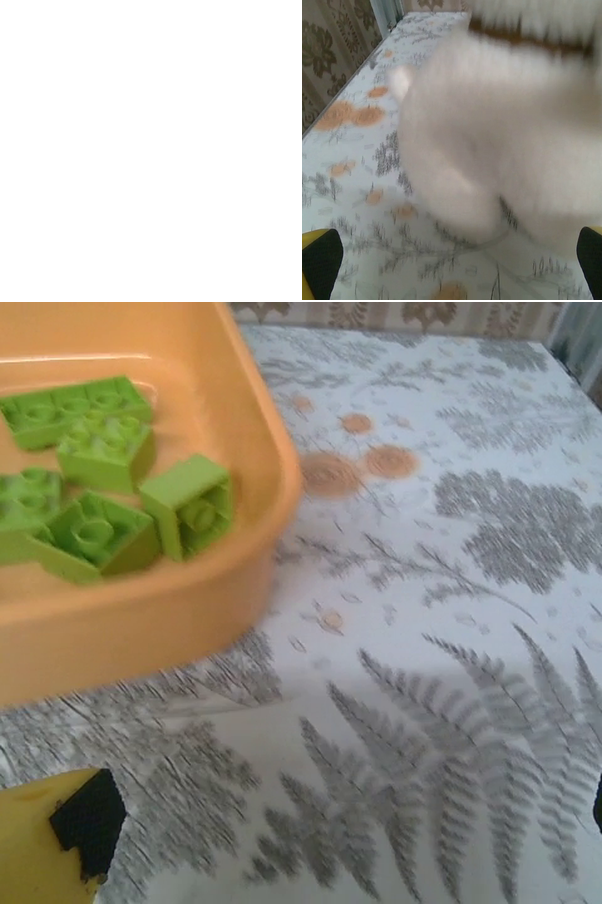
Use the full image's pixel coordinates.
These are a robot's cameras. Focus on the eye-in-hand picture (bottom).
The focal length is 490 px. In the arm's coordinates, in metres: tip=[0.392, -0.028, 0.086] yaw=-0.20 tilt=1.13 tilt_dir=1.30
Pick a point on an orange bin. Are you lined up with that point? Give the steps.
Orange bin: at (201, 623)
Spot straight below the gripper: (328, 869)
Error right in the picture ≈ -0.044 m
Error up in the picture ≈ 0.062 m
Picture right, in the arm's axes = (cos(yaw), sin(yaw)) = (cos(-0.20), sin(-0.20)) = (0.980, -0.199)
Picture up, in the arm's axes = (-sin(yaw), cos(yaw)) = (0.199, 0.980)
Move = error right × picture right + error up × picture up = -0.044 × (0.980, -0.199) + 0.062 × (0.199, 0.980) = (-0.031, 0.070) m
Target = tip + move = (0.392, -0.028) + (-0.031, 0.070) = (0.361, 0.042) m
Length of the move = √((-0.031)² + 0.070²) = 0.077 m
Lined up (within 0.02 m)? 0.077 ≥ 0.02, so no
